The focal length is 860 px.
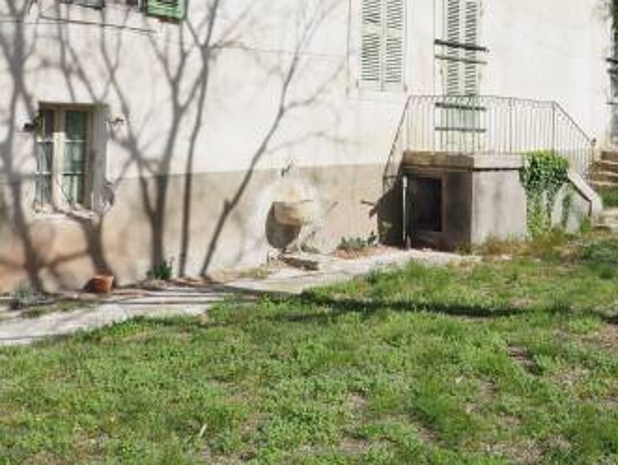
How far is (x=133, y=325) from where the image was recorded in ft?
25.7

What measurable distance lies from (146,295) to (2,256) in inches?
54.8

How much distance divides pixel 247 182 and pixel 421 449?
615cm

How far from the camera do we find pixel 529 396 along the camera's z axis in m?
5.48

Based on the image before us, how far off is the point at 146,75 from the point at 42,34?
1.15 m

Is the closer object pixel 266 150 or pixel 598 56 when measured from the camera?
pixel 266 150

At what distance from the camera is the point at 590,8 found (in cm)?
1478

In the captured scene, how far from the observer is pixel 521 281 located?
29.6 ft

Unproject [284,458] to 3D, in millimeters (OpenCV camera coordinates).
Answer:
(-102, 1162, 4828)

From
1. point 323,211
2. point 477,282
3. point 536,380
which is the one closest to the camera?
point 536,380

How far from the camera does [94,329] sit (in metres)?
7.80

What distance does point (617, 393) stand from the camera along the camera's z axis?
18.0 ft

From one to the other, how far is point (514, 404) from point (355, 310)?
2.66 metres

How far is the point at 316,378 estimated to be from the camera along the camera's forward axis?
19.6 feet

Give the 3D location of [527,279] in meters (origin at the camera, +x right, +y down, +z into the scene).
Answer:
(2.32, 0.50, 9.11)

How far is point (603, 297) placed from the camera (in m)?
8.03

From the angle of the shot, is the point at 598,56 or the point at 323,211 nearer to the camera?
the point at 323,211

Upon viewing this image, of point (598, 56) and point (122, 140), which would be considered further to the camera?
point (598, 56)

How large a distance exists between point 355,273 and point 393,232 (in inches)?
84.3

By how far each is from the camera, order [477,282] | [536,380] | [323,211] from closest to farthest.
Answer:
[536,380] < [477,282] < [323,211]

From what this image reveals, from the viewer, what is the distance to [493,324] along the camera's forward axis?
718 cm

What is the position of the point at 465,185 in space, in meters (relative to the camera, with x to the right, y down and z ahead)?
(2.10, -0.62, 11.46)

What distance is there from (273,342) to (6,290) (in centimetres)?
337
